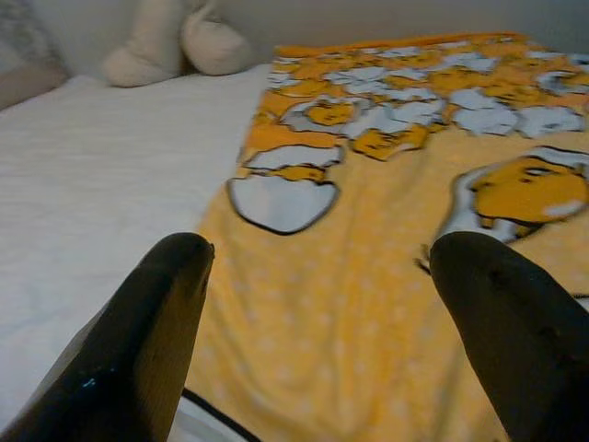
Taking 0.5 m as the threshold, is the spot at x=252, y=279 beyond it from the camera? No
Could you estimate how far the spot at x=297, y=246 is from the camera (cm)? Looks like 36.2 cm.
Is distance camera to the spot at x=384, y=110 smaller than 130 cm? Yes
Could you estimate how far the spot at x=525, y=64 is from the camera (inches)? Around 32.9 in.
